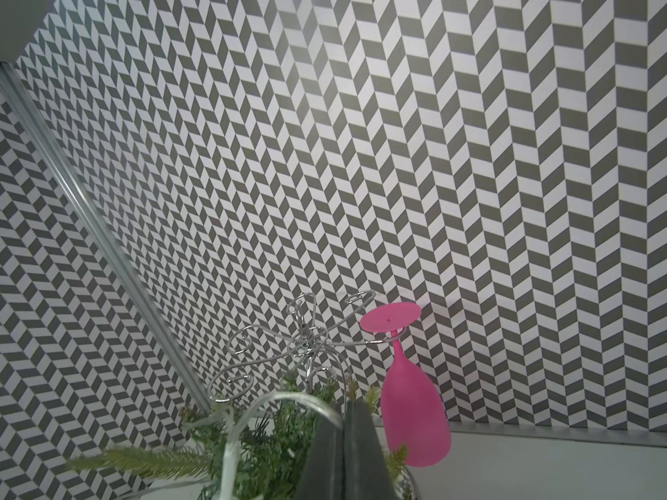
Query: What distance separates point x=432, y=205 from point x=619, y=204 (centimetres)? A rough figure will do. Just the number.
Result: 20
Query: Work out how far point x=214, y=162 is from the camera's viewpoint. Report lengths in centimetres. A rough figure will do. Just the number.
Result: 50
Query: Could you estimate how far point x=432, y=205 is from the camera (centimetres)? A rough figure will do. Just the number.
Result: 40
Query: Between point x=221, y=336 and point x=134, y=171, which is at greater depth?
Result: point x=221, y=336
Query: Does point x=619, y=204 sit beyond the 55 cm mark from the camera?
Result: nope
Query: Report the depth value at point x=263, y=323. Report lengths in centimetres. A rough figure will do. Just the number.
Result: 63
